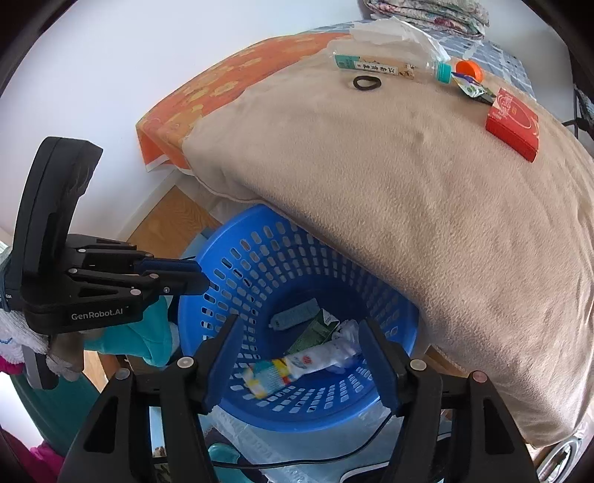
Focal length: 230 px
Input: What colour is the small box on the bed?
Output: The small box on the bed is red.
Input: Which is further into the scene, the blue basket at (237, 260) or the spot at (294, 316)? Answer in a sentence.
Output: I think the spot at (294, 316).
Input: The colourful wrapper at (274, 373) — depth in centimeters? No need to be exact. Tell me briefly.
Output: Roughly 27 cm from the viewpoint.
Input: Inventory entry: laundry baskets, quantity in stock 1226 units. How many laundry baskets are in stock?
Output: There are 1226 units in stock.
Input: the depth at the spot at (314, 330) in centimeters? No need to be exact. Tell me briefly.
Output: Estimated at 38 cm.
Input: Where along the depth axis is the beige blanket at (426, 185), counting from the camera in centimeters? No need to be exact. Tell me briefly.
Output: Estimated at 16 cm.
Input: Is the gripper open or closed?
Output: It is open.
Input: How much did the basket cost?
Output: I can't tell the basket's price from the photo.
